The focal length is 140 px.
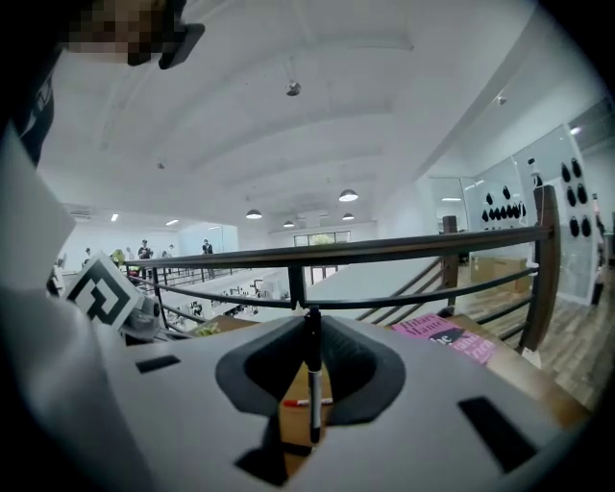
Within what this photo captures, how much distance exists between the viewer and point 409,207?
9.405ft

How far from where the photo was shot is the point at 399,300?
0.482 m

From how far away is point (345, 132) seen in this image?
9.237 feet

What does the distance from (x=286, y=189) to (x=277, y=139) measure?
2.112 m

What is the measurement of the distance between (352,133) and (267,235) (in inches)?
194.21

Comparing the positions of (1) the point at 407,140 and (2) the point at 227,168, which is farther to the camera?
(2) the point at 227,168

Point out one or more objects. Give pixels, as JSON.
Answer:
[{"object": "black marker", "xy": [314, 384]}]

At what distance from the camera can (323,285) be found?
6.242 feet

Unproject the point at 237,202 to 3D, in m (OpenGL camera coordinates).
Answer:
(-2.837, 1.558, -4.916)

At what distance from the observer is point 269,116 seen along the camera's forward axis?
7.388ft

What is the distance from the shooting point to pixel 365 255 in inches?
19.08

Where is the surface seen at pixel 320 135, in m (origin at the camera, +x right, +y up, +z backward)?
(0.160, 2.543, -2.891)

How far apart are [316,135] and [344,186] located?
221.6 centimetres

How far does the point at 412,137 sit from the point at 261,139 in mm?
3103

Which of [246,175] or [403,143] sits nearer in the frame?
[403,143]

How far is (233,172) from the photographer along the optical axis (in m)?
3.671

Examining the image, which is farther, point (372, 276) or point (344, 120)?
point (344, 120)

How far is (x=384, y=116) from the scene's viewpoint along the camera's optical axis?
2.317 meters
